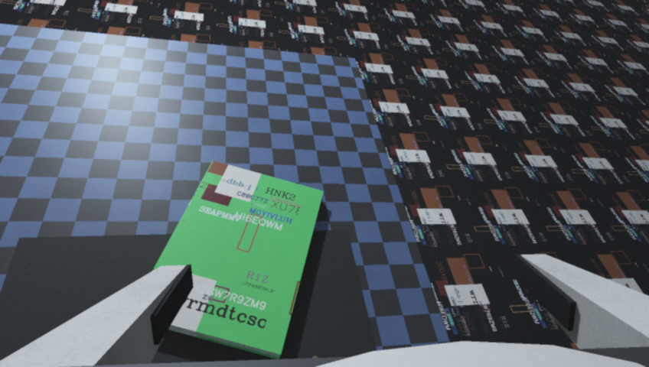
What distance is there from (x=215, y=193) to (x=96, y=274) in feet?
0.477

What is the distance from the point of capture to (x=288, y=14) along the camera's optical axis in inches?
86.98

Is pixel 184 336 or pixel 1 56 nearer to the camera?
pixel 184 336

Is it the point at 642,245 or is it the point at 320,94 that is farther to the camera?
the point at 642,245

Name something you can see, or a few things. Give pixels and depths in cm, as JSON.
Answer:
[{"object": "book", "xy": [242, 257], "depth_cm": 44.8}]

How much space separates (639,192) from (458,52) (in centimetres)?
108.1

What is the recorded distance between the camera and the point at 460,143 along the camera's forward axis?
69.60 inches

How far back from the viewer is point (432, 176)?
159.9 cm

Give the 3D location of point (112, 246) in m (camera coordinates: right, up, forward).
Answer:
(-0.218, -0.065, 0.441)

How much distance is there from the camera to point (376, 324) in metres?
0.442

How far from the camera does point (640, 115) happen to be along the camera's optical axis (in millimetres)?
2232

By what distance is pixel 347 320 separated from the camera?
438mm

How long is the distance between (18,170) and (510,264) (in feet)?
4.404

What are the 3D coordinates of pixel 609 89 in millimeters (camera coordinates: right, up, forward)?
(1571, 517, 2358)

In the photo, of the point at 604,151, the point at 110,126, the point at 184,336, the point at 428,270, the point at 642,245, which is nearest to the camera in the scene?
the point at 184,336

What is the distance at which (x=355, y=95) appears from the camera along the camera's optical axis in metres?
0.704

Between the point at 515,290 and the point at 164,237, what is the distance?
3.894ft

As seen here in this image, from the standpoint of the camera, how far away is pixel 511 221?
1524 millimetres
